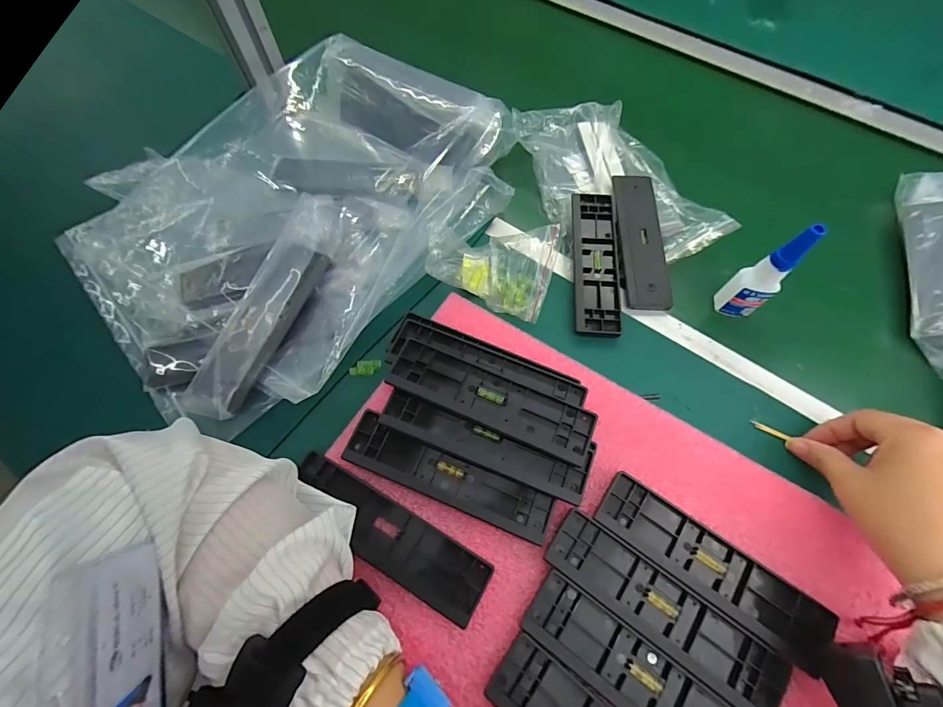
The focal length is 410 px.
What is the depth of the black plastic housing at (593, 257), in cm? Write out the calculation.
Edge pixels: (593, 194), (598, 335)
Actual size ≈ 13.8 cm
Size in pixels = sqrt((598 - 593)^2 + (335 - 194)^2) = 141 px
Depth = focal length * actual size / size in pixels = 410 * 13.8 / 141 = 40.1 cm
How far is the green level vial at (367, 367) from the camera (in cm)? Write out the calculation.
Edge pixels: (349, 369), (381, 367)
Actual size ≈ 2.8 cm
Size in pixels = sqrt((381 - 349)^2 + (369 - 367)^2) = 32 px
Depth = focal length * actual size / size in pixels = 410 * 2.8 / 32 = 35.9 cm
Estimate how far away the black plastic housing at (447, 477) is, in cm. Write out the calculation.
Edge pixels: (353, 433), (546, 525)
Actual size ≈ 16.0 cm
Size in pixels = sqrt((546 - 353)^2 + (525 - 433)^2) = 214 px
Depth = focal length * actual size / size in pixels = 410 * 16.0 / 214 = 30.7 cm
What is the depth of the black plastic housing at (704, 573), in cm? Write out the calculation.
Edge pixels: (603, 496), (827, 646)
Actual size ≈ 18.5 cm
Size in pixels = sqrt((827 - 603)^2 + (646 - 496)^2) = 270 px
Depth = focal length * actual size / size in pixels = 410 * 18.5 / 270 = 28.1 cm
